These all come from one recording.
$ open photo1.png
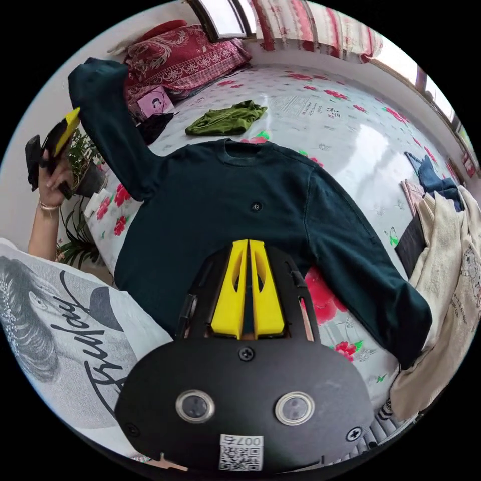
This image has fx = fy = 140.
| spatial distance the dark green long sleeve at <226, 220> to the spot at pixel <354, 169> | 389 mm |
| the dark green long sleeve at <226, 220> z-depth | 310 mm |
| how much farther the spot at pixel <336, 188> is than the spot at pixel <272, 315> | 211 mm |
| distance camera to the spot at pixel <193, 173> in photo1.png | 367 mm |
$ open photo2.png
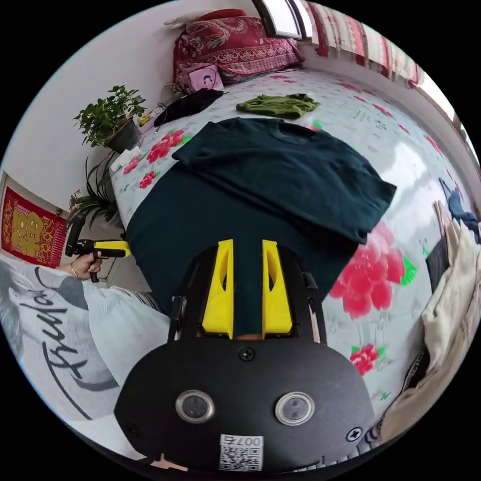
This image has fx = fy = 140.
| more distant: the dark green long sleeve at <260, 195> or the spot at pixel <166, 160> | The spot at pixel <166, 160> |
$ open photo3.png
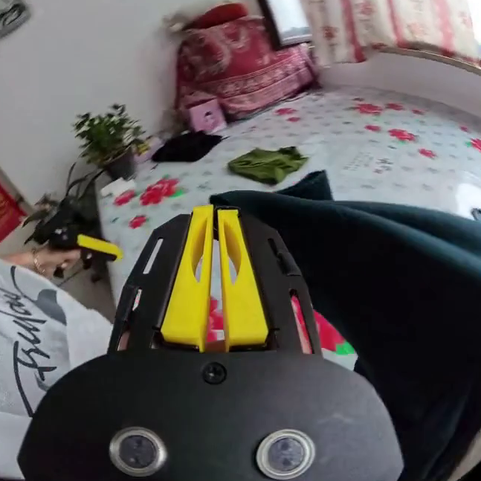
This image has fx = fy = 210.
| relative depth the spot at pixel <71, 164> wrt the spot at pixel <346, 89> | -179 mm |
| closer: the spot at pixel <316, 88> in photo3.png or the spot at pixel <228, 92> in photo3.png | The spot at pixel <228, 92> in photo3.png |
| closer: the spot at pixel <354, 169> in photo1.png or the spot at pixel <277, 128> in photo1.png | The spot at pixel <354, 169> in photo1.png |
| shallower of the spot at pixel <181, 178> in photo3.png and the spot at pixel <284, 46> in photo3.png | The spot at pixel <181, 178> in photo3.png |
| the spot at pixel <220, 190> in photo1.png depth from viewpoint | 335 mm |
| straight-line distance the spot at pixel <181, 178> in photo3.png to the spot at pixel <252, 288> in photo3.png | 913 mm |
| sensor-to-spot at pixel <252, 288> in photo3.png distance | 77 mm |
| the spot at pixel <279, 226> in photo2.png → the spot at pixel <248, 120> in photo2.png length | 399 mm |
